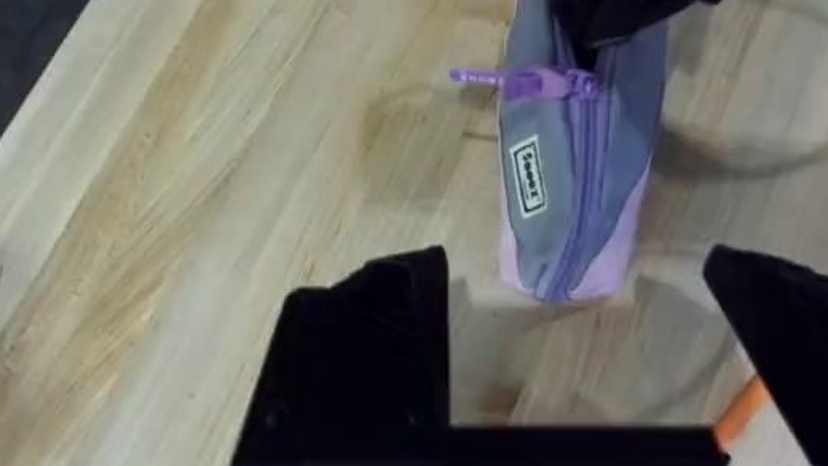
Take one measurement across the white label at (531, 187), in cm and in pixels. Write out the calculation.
Physical size ≈ 3.7 cm
Edges: (522, 141), (536, 213)
Size in pixels = √((536 − 522)² + (213 − 141)²) = 73 px
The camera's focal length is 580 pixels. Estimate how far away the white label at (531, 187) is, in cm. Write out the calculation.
Depth = focal length × physical size ÷ size in pixels = 580 × 3.7 ÷ 73 = 29.4 cm
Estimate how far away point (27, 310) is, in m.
0.380
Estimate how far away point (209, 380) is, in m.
0.352
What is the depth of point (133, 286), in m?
0.374
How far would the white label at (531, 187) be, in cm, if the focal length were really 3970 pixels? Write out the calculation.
Depth = focal length × physical size ÷ size in pixels = 3970 × 3.7 ÷ 73 = 201.2 cm
